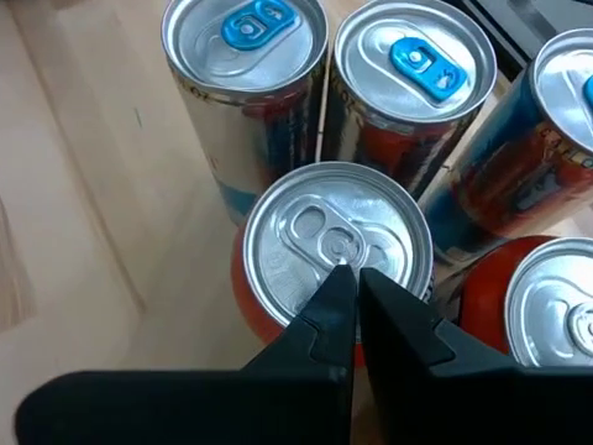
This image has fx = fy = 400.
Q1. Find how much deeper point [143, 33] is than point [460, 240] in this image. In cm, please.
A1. 15.6 centimetres.

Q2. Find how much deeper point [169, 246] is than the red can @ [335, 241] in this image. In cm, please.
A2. 17.2 centimetres.

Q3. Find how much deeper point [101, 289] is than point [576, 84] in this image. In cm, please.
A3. 15.6 centimetres.

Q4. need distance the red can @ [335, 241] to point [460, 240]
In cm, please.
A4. 10.9 centimetres.

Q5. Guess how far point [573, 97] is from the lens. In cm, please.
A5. 12.1 centimetres.

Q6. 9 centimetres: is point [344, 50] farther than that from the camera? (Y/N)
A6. Y.

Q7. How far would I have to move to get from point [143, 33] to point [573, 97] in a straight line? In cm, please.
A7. 34.4 centimetres.

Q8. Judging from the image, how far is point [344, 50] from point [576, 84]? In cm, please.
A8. 7.6 centimetres.

